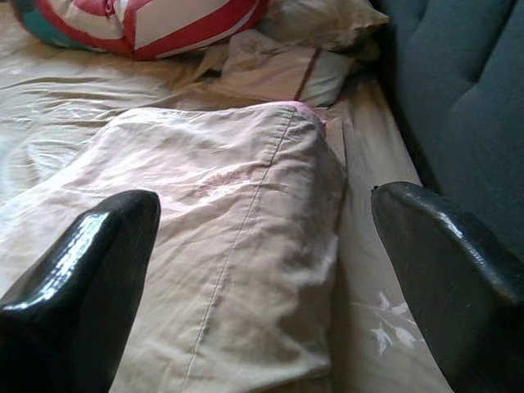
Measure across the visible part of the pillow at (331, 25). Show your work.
Physical span ≈ 26.8 cm
Opposite edges: (259, 25), (381, 25)
Apparent span = 381 − 259 = 122 px
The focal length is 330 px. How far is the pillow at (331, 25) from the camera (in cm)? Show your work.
Depth = focal length × physical span / apparent span = 330 × 26.8 / 122 = 72.5 cm
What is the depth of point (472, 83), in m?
0.418
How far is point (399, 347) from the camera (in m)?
0.351
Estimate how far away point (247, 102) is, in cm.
75.1
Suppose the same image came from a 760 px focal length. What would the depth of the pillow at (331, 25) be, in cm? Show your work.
Depth = focal length × physical span / apparent span = 760 × 26.8 / 122 = 167.0 cm
